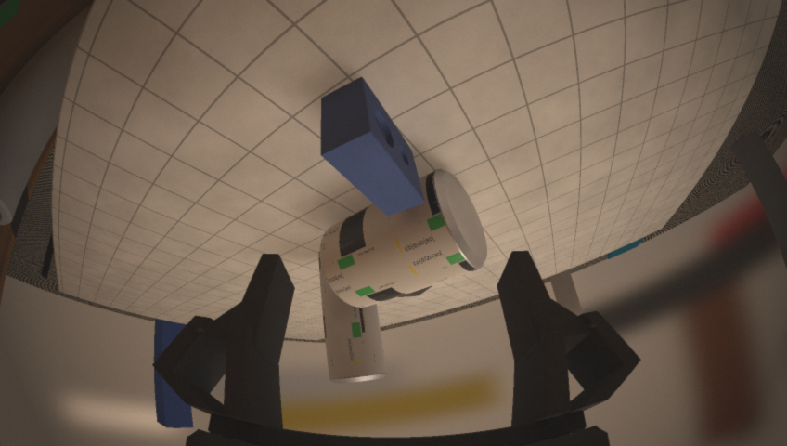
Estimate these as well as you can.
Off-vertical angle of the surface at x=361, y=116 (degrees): 0°
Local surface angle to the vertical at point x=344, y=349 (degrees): 0°
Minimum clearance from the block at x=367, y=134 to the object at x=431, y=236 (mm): 6 millimeters
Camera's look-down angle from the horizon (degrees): 28°
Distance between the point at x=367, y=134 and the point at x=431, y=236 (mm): 80 millimeters
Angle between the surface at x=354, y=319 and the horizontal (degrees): 90°
